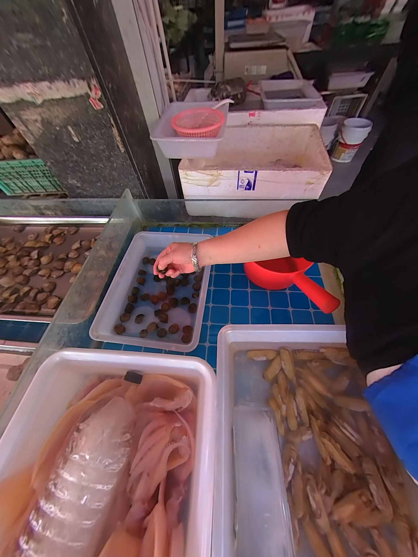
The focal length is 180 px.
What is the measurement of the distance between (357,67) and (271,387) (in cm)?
258.1

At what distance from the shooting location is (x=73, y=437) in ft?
0.817

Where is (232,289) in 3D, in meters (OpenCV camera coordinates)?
(0.067, 0.034, 0.534)

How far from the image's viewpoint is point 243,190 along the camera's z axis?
588 mm

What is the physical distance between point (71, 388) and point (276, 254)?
0.461 meters

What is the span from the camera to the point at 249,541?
0.239m

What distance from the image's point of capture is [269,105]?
0.690 metres

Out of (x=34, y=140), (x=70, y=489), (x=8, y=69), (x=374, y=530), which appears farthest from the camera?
(x=34, y=140)

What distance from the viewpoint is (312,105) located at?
66.7 cm

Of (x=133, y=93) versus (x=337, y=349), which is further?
(x=133, y=93)

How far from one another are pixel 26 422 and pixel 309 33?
2.543 meters

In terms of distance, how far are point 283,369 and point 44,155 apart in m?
0.881

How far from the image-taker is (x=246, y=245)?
371 mm

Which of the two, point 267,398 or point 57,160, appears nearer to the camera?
point 267,398

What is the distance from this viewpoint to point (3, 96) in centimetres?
43.5

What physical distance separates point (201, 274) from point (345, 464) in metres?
0.459

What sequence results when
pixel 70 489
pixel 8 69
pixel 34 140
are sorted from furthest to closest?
pixel 34 140, pixel 8 69, pixel 70 489

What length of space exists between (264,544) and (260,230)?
453mm

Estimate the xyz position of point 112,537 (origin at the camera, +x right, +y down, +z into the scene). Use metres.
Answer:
(-0.112, 0.300, 0.212)

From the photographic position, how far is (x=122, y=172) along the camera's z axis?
578 millimetres

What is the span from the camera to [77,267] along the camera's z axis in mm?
571

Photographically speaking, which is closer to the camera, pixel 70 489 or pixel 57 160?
pixel 70 489

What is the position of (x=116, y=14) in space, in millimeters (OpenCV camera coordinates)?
(-223, -638, 441)
